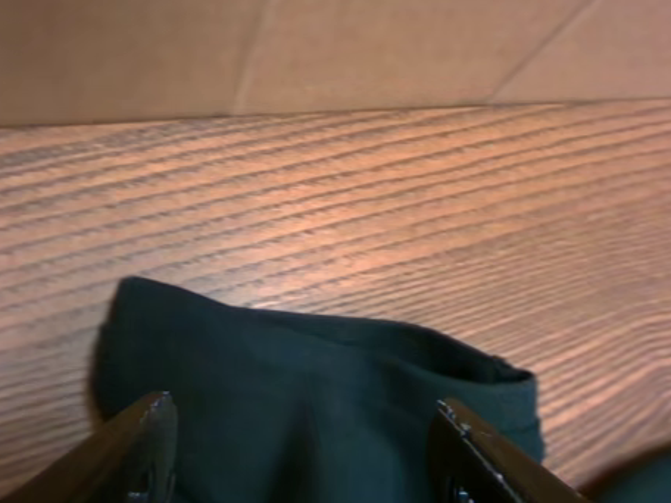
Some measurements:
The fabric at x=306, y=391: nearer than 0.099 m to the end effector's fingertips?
Yes
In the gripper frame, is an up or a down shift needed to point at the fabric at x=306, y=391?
Down
